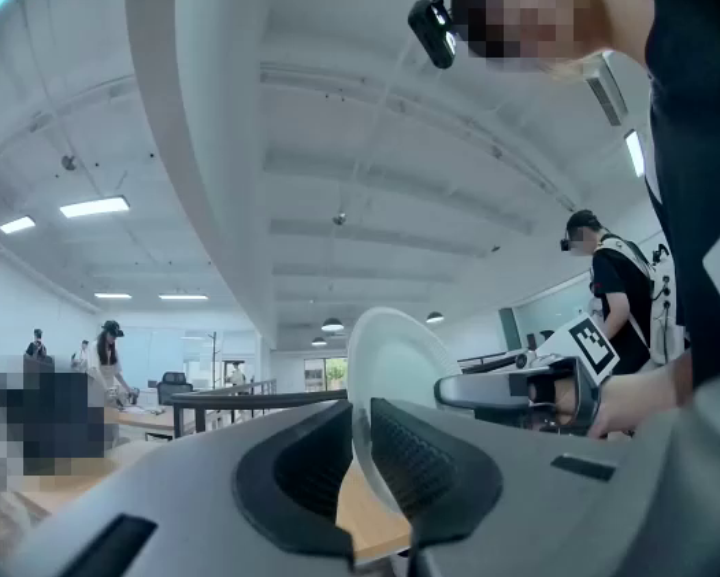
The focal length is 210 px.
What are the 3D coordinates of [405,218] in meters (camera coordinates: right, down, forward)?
(0.936, -1.438, 4.079)

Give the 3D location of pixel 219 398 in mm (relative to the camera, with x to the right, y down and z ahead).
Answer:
(-805, 622, 965)

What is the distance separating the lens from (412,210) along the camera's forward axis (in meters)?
3.85

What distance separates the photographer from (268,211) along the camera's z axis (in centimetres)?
347.9

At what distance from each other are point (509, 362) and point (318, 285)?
5138 millimetres

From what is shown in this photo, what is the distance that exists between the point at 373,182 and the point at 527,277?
4890 millimetres

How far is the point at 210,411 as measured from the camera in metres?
1.59

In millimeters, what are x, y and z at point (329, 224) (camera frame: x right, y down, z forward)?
(-622, -1304, 4067)

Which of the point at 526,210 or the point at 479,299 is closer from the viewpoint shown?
the point at 526,210

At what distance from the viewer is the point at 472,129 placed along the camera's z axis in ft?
6.38

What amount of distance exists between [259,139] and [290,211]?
1.55 meters

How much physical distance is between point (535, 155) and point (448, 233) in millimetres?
2578

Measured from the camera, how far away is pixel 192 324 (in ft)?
16.76

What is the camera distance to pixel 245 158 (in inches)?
71.97

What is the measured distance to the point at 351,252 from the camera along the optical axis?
4954mm

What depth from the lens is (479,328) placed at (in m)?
5.99

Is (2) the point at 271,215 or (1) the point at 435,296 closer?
(2) the point at 271,215

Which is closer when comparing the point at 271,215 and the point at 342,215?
the point at 342,215

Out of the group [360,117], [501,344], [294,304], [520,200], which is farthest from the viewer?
[294,304]

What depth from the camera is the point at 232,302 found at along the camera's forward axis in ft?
18.17

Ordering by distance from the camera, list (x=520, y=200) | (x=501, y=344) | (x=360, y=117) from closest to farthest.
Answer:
(x=360, y=117) < (x=520, y=200) < (x=501, y=344)

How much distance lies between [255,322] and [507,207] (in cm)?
596.9

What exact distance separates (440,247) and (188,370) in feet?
25.34
